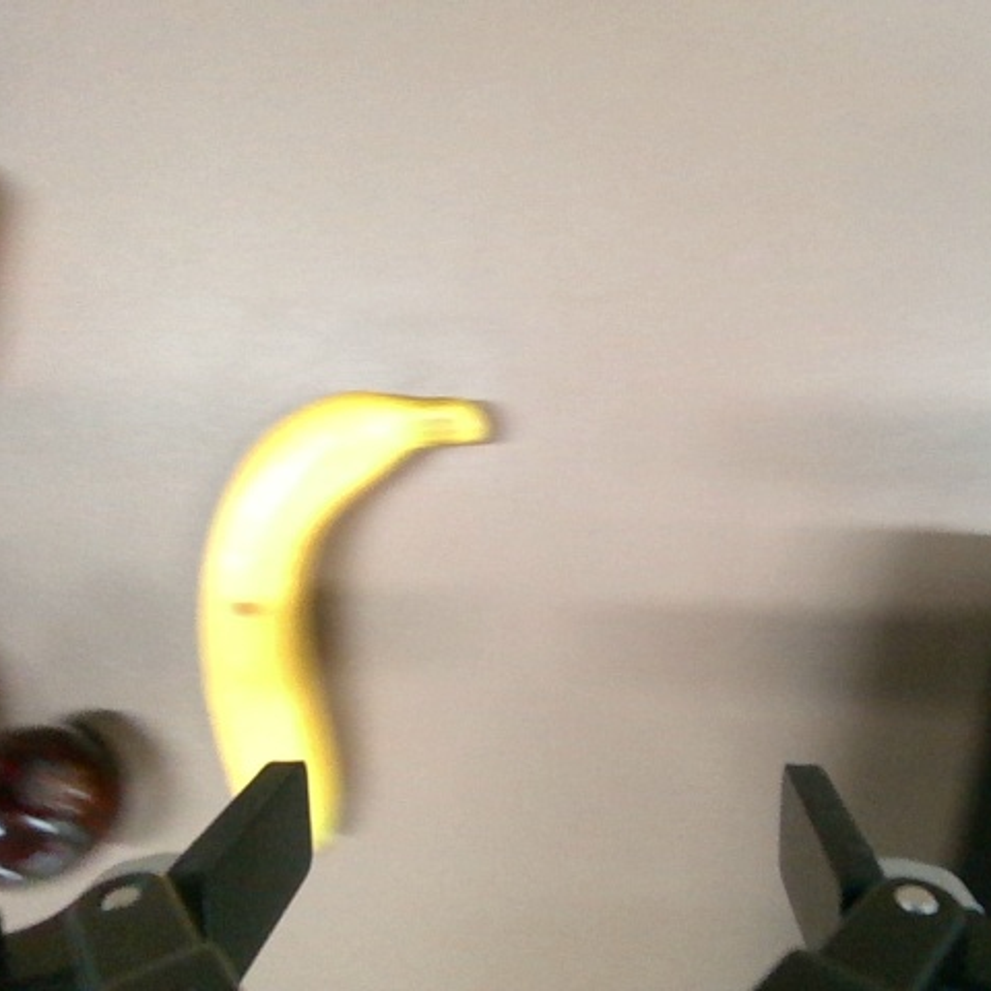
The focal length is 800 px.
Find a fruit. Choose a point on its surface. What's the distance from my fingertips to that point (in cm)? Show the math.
Where the fingertips would meet: at (544, 806), depth ≈ 16.4 cm
Fruit: at (36, 795), depth ≈ 29.4 cm
Ahead = object depth − fingertip depth = 29.4 − 16.4 = 13.0 cm
Right of the fingertips ≈ -19.7 cm
Down from the fingertips ≈ 4.6 cm
Distance = √(ahead² + right² + down²) = √(13.0² + (-19.7)² + 4.6²) = 24.0 cm
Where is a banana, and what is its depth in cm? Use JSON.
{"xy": [337, 444], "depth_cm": 29.0}
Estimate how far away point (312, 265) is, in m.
0.315
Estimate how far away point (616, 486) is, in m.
0.319
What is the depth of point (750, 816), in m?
0.331
